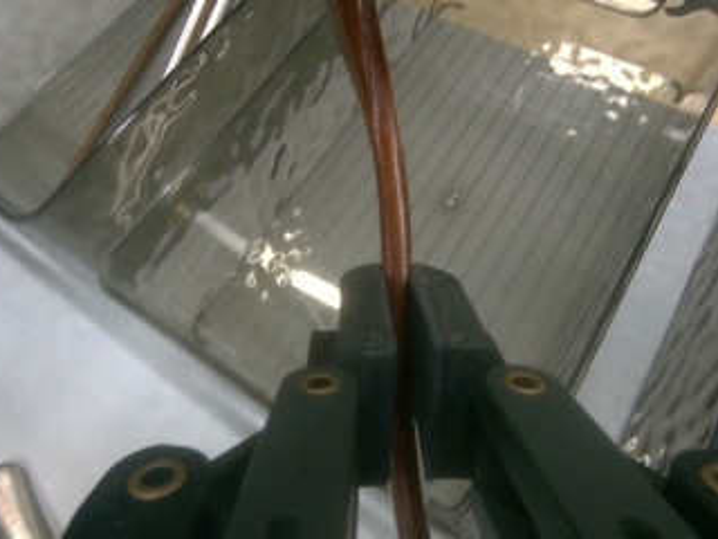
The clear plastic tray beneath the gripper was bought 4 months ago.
Please tell me the depth of the point at (696, 391) as seen from the camera. Answer in centimetres. Tell me briefly.
Answer: 15.9 cm.
depth check: the point at (61, 43) vs the point at (133, 517), which is farther
Tell me briefly.
Answer: The point at (61, 43) is further.
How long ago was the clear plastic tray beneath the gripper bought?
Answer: 4 months ago
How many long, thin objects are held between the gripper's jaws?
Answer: One
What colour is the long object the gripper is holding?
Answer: It is reddish brown.
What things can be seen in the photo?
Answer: Gripper jaws, long thin sticks or handles, clear plastic trays, part of a metal object
Depth of the spot at (384, 158) from the viewer in centimetres? Tell me briefly.
Answer: Close to 8.7 cm.
Estimate the distance between the camera and the point at (45, 324). Answer in centimetres. Tell me briefly.
Answer: 24.6 cm, roughly.
